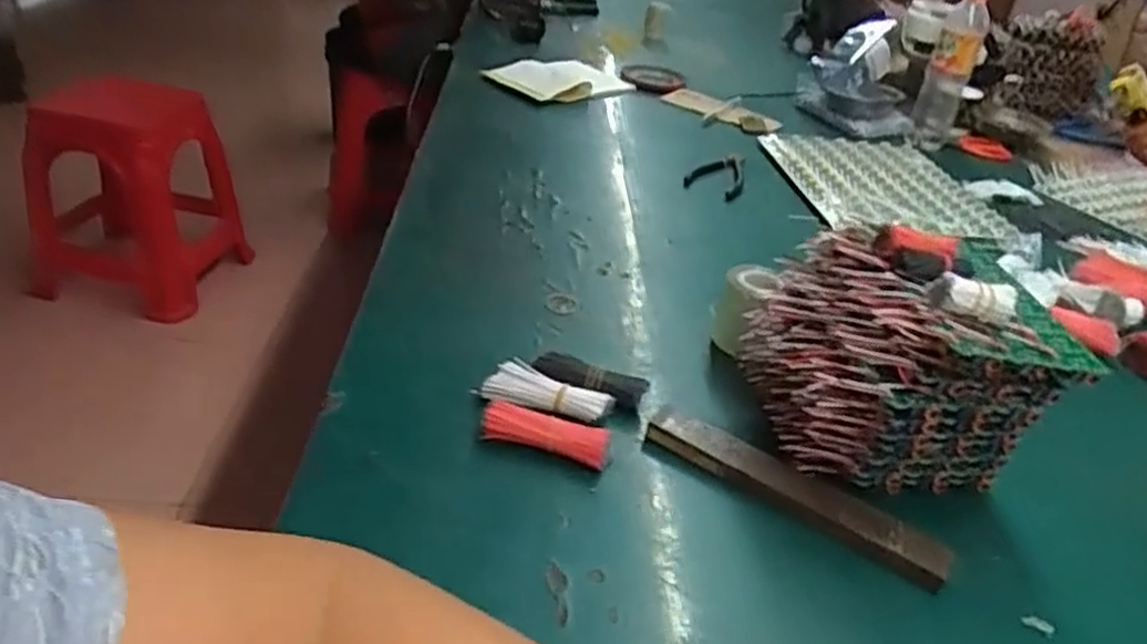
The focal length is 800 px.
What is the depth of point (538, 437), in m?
0.54
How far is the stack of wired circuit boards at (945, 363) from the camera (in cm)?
54.9
